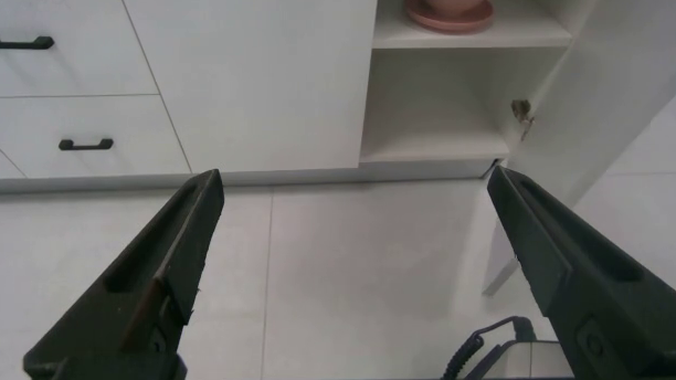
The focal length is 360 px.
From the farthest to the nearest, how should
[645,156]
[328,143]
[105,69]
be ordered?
1. [645,156]
2. [328,143]
3. [105,69]

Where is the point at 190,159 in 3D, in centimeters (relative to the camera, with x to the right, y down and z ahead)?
(-33.0, -6.8, 81.7)

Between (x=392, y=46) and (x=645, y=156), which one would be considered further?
(x=645, y=156)

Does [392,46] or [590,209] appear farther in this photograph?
[590,209]

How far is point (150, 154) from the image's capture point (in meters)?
0.794

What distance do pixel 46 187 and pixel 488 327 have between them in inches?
43.30

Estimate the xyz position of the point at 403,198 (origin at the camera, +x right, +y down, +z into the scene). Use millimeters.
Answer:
(168, 22, 957)

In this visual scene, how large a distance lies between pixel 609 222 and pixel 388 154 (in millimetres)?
615

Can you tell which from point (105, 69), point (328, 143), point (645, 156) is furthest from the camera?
point (645, 156)

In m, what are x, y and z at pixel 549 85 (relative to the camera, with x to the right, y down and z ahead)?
(0.434, -0.214, 0.765)

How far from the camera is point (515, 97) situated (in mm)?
876

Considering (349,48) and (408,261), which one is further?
(408,261)

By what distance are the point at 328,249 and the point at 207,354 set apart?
331 millimetres

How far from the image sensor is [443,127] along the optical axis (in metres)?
0.955

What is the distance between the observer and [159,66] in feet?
2.102

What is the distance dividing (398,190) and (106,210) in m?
0.736

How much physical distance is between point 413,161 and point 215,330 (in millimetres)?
585

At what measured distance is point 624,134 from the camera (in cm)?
61.6

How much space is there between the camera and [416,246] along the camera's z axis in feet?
2.844

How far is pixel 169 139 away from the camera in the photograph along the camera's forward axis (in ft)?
2.518

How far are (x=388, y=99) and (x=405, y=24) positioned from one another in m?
0.317

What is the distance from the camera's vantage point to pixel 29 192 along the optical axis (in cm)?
92.1

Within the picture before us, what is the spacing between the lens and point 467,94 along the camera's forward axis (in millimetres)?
1043
